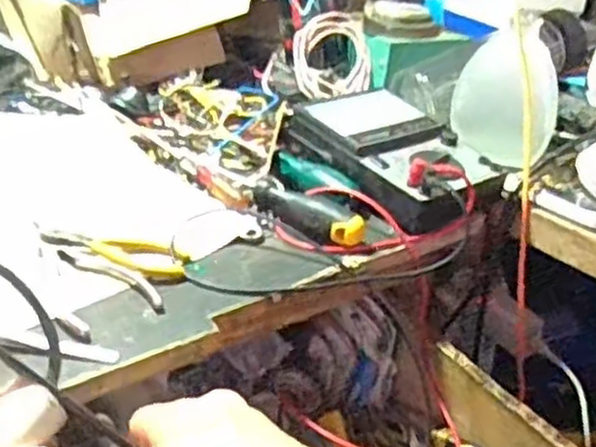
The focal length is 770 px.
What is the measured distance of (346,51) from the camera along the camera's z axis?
832 millimetres

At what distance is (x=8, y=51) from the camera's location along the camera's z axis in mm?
797

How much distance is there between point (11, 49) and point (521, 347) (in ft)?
1.932

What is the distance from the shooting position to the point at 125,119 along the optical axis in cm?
69.0

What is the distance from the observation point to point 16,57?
31.22 inches

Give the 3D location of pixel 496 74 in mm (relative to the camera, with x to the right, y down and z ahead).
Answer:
(169, -127, 651)

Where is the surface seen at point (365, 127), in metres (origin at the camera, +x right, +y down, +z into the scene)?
(0.062, -0.088, 0.708)

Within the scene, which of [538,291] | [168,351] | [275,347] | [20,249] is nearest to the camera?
[168,351]

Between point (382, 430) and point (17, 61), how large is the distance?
0.514 meters

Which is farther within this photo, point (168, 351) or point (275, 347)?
point (275, 347)

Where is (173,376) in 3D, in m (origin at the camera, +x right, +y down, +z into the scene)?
(-0.098, 0.120, 0.606)

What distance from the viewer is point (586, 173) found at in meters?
0.629

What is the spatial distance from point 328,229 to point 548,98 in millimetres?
236

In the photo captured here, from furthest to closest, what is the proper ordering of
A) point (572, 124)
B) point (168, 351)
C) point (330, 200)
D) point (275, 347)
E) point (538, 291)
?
point (538, 291), point (572, 124), point (275, 347), point (330, 200), point (168, 351)

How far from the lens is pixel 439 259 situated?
0.584m

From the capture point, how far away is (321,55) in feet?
2.749

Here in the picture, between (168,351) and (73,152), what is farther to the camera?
(73,152)

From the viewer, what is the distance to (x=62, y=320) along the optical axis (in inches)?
18.53

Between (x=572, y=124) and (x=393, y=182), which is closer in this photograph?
(x=393, y=182)

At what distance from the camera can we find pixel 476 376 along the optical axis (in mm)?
586

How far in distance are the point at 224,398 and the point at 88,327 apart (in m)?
0.128

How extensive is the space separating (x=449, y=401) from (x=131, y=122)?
36.3cm

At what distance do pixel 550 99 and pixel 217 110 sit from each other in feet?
0.984
